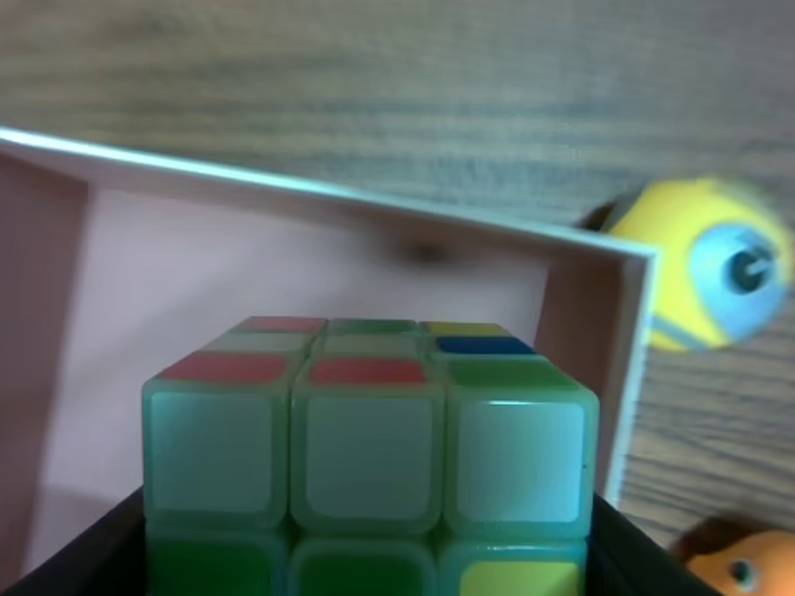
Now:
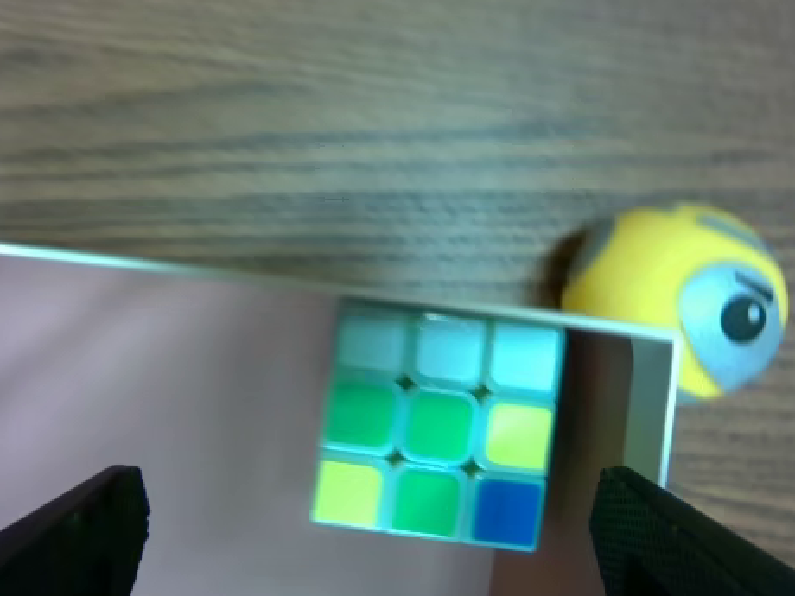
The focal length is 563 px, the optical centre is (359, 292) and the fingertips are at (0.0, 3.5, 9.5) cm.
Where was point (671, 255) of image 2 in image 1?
[686, 217]
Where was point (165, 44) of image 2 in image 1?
[266, 23]
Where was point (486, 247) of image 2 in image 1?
[530, 212]
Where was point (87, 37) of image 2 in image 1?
[203, 15]
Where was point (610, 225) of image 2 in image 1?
[639, 193]
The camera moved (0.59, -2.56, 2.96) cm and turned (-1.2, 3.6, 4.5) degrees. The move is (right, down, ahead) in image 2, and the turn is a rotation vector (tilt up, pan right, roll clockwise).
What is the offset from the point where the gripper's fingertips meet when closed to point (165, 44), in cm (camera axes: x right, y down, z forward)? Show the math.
Match in image 1: (266, 23)
Lens distortion: small
Without the rotation = (266, 23) rotated by (1.2, -3.6, -4.5) degrees = (206, 14)
Disparity in x = 206 - 165 = 41 px
Pixels from centre = 206 - 359 = -153 px
Depth = (focal length × move right - pixels from centre × move ahead) / disparity = (563 × 0.59 - (-153) × 2.96) / 41 = (332.17 - (-452.88)) / 41 = 785.05 / 41 = 19.1 cm
Right of the camera = (x - centre x) × depth / focal length = (165 - 359) × 19.1 / 563 = -6.6 cm
Down from the camera = (y - centre y) × depth / focal length = (44 - 292) × 19.1 / 563 = -8.4 cm
From the fingertips = (right, down, depth) - fingertips = (-6.6, -8.4, 19.1) - (0.0, 3.5, 9.5) = (-6.6, -11.9, 9.6) cm
If I closed now, would that point be between the fingertips? no
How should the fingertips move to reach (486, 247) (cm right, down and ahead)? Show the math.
Match in image 1: (530, 212)
Lens distortion: small
Without the rotation = (530, 212) rotated by (1.2, -3.6, -4.5) degrees = (485, 190)
Disparity in y = 190 - 247 = -57 px
Pixels from centre = 190 - 292 = -102 px
Depth = (focal length × move down - pixels from centre × move ahead) / disparity = (563 × (-2.56) - (-102) × 2.96) / (-57) = (-1441.28 - (-301.92)) / (-57) = -1139.36 / (-57) = 20.0 cm
Right of the camera = (x - centre x) × depth / focal length = (486 - 359) × 20.0 / 563 = 4.5 cm
Down from the camera = (y - centre y) × depth / focal length = (247 - 292) × 20.0 / 563 = -1.6 cm
From the fingertips = (right, down, depth) - fingertips = (4.5, -1.6, 20.0) - (0.0, 3.5, 9.5) = (4.5, -5.1, 10.5) cm
If I closed now, would that point be between the fingertips? no
